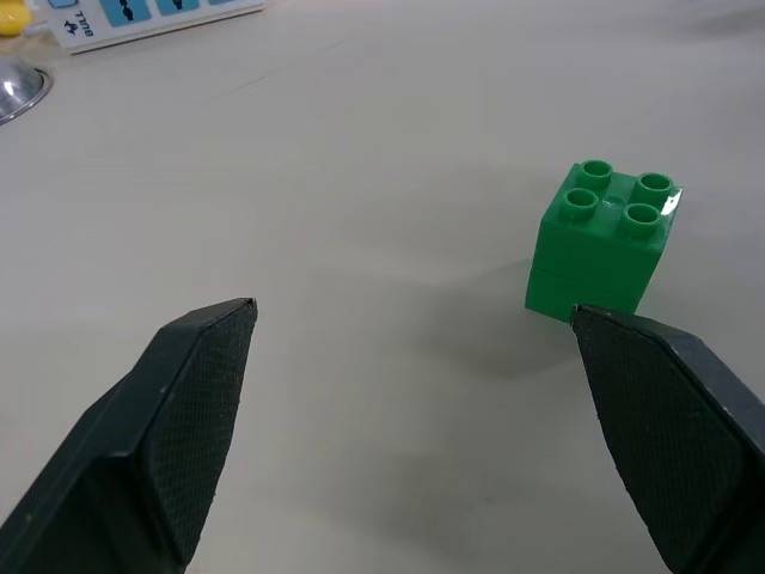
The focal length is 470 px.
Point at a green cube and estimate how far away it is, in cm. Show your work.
Location: (603, 240)
Opposite edges: (540, 223), (657, 262)
Size in the image = √((657 - 540)² + (262 - 223)²) = 123 px
Physical size ≈ 3.2 cm
Depth = focal length × physical size / size in the image = 470 × 3.2 / 123 = 12.2 cm
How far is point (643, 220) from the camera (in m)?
0.13
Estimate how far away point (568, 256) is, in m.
0.14
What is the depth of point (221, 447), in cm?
8.0
